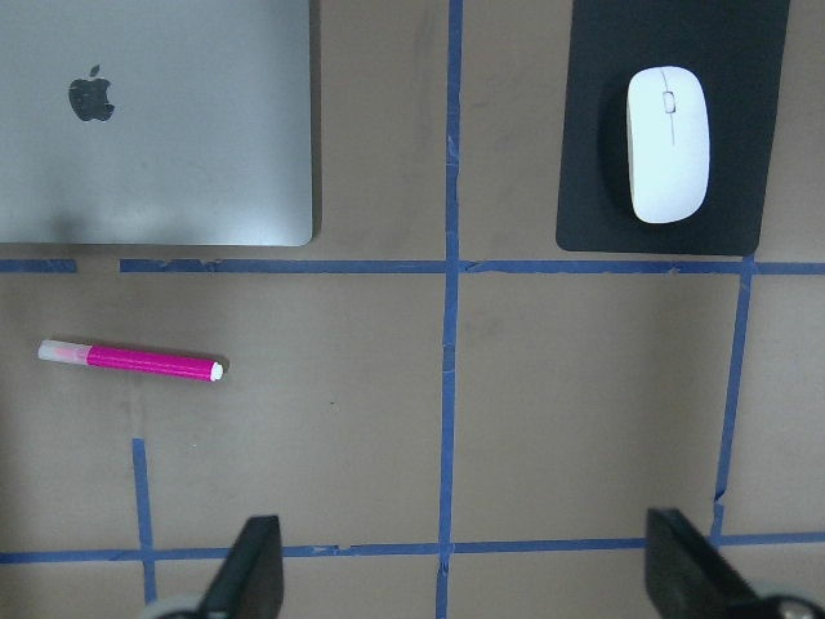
- Gripper needs to face the mouse. What's the shift across and up/down?
- right 17.0 centimeters, up 15.2 centimeters
- Would moving the gripper 10 centimeters in its pointing direction leave it still before the mouse? Write 1 for yes and 0 for no.
- 1
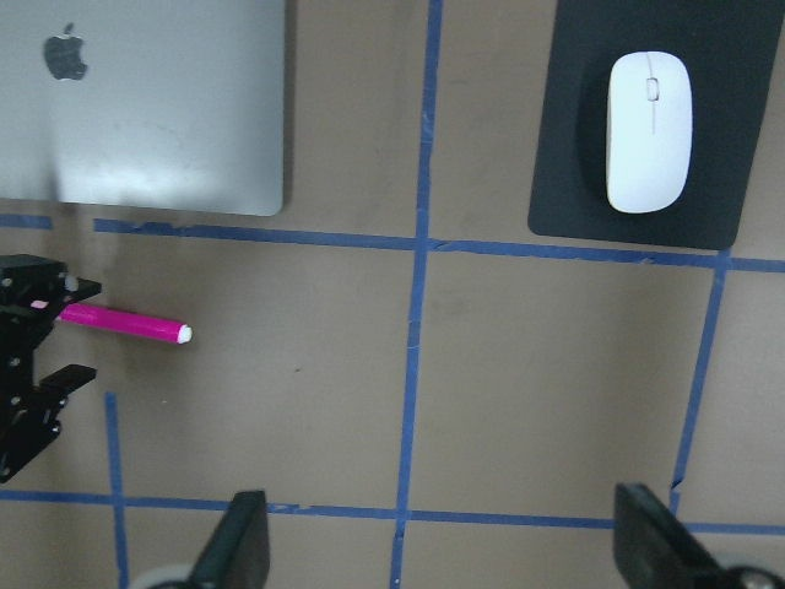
- Gripper needs to face the mouse. What's the shift across and up/down?
- right 16.5 centimeters, up 17.2 centimeters
- Would moving the gripper 40 centimeters in its pointing direction leave it still before the mouse? Write 1 for yes and 0 for no.
- 0
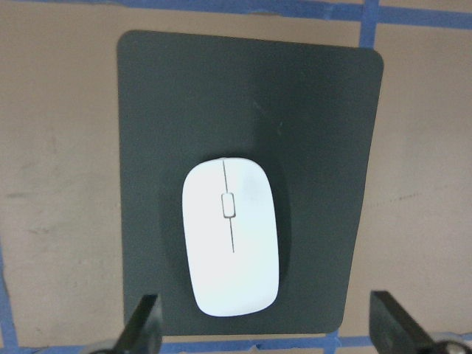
- Gripper needs to face the mouse. What's the shift across and up/down?
- left 1.8 centimeters, up 2.6 centimeters
- Would moving the gripper 4 centimeters in its pointing direction leave it still before the mouse? Write 1 for yes and 0 for no.
- 1
